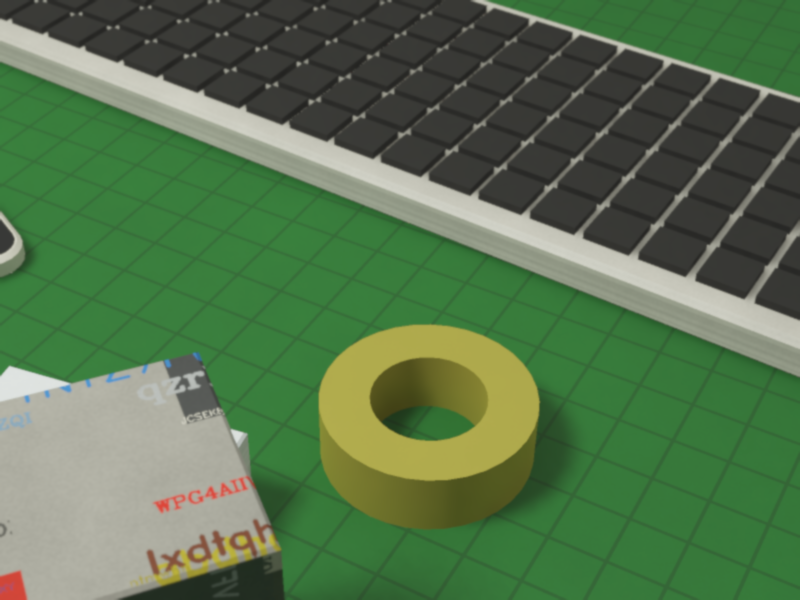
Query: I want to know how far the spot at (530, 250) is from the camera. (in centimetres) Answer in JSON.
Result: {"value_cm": 42.7}
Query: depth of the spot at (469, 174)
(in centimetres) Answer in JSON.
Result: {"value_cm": 44.6}
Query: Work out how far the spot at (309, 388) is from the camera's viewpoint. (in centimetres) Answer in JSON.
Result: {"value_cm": 39.3}
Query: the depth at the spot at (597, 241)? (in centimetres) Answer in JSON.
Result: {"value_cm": 42.3}
